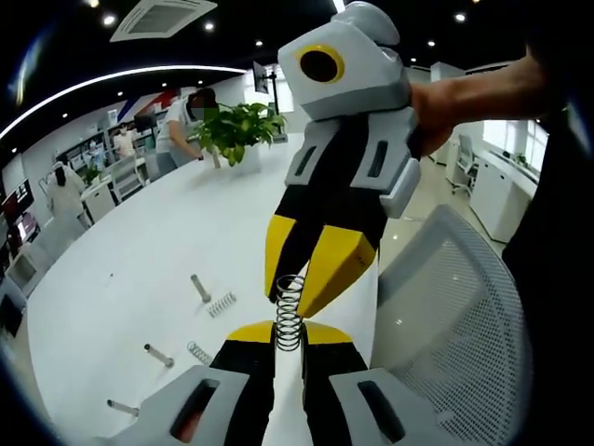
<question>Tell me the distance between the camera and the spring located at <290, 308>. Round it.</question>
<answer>It's roughly 10 cm from the lens.</answer>
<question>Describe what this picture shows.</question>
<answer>In a bright office, grippers with yellow tips hold a metal coil spring over a white table with more springs and small metal pins on it, while a potted plant and people appear in the background.</answer>
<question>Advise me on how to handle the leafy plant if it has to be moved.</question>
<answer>Lift it by its pot, not its leaves.</answer>
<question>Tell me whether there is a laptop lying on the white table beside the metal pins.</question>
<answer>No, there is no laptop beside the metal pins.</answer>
